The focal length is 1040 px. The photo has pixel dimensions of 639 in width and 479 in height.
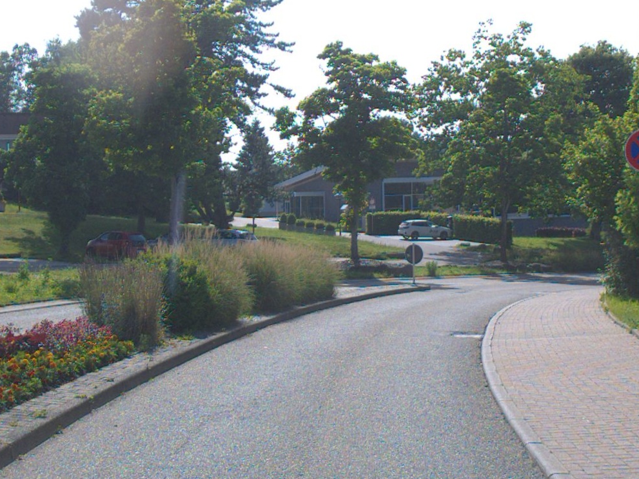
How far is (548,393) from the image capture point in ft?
32.9

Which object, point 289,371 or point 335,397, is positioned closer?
point 335,397

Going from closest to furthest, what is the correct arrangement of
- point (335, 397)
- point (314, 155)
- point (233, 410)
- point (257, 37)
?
1. point (233, 410)
2. point (335, 397)
3. point (314, 155)
4. point (257, 37)

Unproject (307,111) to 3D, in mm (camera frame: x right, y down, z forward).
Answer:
(-505, -5076, 43050)

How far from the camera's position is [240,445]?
7.58 m

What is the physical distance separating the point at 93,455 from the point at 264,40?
219 feet

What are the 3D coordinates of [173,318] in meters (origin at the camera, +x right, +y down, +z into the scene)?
(-2.04, 1.05, 14.50)

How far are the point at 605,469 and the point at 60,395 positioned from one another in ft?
15.3

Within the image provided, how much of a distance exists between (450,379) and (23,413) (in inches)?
187

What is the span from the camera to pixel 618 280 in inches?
971

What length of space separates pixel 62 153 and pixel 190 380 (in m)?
41.6

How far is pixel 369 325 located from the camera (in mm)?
18089

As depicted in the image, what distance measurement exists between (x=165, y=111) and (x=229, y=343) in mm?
15503

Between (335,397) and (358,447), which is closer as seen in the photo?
(358,447)

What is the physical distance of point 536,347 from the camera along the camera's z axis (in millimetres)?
14083

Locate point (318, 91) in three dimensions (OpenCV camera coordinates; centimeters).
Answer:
(-3, -587, 4319)

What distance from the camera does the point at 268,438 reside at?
786cm

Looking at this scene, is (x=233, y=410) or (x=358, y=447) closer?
(x=358, y=447)

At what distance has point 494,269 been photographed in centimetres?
5333

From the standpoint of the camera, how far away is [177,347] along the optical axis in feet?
42.3

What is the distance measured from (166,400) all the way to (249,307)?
29.9ft

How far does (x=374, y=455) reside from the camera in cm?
720

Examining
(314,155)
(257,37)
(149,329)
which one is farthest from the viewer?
(257,37)
